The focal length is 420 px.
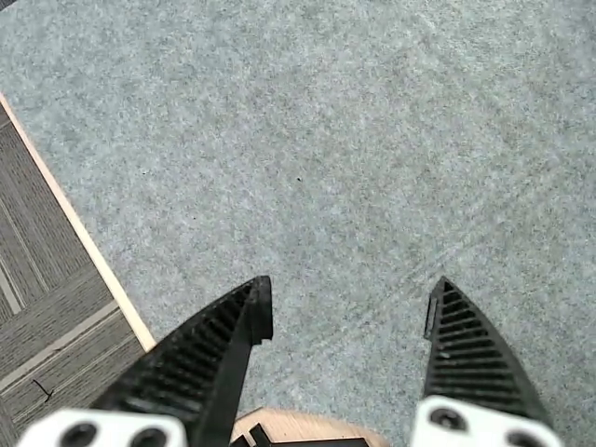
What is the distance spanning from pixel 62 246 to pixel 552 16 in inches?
49.77

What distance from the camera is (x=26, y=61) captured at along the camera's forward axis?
37.6cm

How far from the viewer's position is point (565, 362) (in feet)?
0.869

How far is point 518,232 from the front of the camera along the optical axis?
278mm

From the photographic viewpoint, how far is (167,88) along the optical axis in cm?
34.7

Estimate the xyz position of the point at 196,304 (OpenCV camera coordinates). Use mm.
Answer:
(-67, 62, 314)

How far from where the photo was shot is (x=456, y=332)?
10.4 centimetres

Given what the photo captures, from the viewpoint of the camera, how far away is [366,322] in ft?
0.942

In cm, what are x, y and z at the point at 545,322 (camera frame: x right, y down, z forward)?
(16.3, 6.5, 26.9)

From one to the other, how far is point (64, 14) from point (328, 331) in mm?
354

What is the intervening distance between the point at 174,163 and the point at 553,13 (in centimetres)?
29.9

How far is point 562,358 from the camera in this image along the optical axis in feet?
0.871

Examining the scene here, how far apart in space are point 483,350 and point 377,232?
202mm

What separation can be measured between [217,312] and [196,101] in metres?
0.261

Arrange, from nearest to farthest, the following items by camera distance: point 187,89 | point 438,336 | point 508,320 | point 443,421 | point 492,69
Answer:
point 443,421 < point 438,336 < point 508,320 < point 492,69 < point 187,89

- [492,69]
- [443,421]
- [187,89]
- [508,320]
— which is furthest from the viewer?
[187,89]

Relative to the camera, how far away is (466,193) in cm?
28.9

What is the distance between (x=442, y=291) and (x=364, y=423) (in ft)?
0.623

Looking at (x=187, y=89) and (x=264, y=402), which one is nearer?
(x=264, y=402)

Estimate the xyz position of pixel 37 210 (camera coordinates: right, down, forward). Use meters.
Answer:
(-0.738, -0.027, 1.261)

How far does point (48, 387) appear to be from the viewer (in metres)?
1.149

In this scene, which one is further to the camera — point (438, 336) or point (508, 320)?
point (508, 320)
